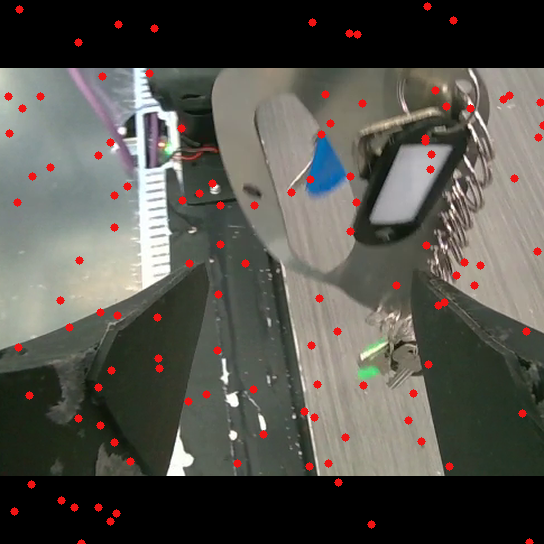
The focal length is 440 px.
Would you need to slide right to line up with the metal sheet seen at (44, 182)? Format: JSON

{"answer": false}

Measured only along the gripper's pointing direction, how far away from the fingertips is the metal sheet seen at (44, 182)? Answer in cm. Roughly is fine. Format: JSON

{"answer_cm": 26}

